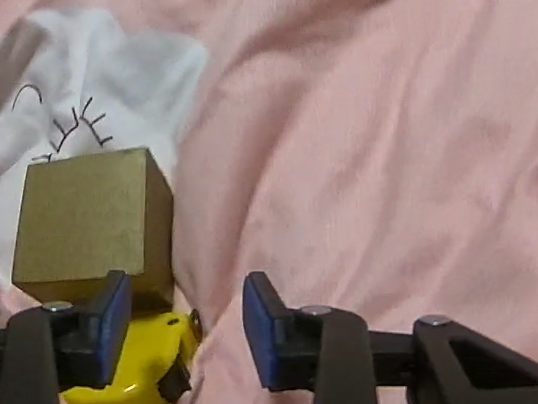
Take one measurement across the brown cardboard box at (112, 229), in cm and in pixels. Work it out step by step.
Real span: about 6.6 cm
Opposite edges: (17, 229), (170, 229)
Span in pixels = 170 - 17 = 153 px
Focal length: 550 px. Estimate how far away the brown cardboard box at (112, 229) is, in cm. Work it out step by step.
Depth = focal length * real span / span in pixels = 550 * 6.6 / 153 = 23.7 cm
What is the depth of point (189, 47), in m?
0.274
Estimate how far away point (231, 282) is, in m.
0.217
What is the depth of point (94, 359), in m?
0.098
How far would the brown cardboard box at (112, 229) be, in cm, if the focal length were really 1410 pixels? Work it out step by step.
Depth = focal length * real span / span in pixels = 1410 * 6.6 / 153 = 60.8 cm
